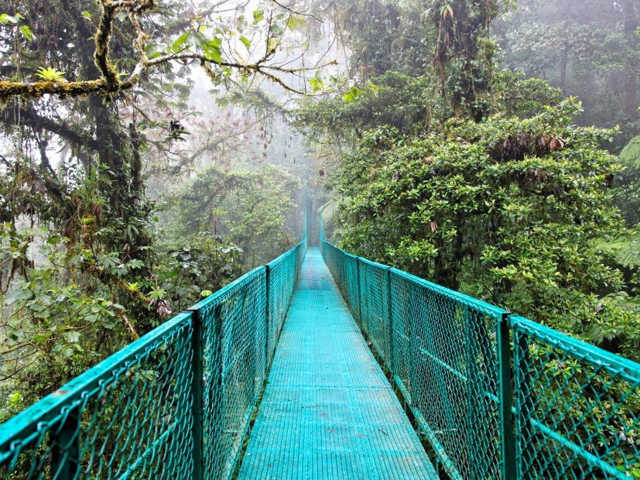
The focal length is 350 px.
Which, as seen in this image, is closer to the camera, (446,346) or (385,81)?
(446,346)

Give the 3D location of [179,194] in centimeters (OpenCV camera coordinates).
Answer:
(-573, -184, 1416)

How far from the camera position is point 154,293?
365 cm

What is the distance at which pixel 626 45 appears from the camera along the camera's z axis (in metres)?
11.7

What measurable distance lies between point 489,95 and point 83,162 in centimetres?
665

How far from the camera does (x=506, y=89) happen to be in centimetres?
638

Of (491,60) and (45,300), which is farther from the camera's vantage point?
(491,60)

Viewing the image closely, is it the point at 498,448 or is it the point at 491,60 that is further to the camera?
the point at 491,60

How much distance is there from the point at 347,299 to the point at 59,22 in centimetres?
572

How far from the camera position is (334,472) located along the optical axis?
1853 mm

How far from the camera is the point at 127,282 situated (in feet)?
12.4

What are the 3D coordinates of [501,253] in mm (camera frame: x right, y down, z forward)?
(2075, 154, 4009)

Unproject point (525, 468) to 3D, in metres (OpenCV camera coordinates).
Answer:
(0.73, 0.81, 1.25)

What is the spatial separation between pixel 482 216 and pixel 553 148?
1.15 m

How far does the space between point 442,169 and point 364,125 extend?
3.91 m

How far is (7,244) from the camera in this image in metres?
3.20

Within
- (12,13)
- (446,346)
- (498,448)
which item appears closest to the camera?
(498,448)

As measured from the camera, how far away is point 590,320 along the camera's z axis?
3.90 m

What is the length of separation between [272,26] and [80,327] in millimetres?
2941

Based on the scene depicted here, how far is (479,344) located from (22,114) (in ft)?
20.4

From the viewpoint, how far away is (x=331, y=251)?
10113 mm

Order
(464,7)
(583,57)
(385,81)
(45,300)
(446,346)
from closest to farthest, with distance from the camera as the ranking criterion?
(446,346), (45,300), (464,7), (385,81), (583,57)

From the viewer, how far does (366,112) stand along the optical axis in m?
7.78
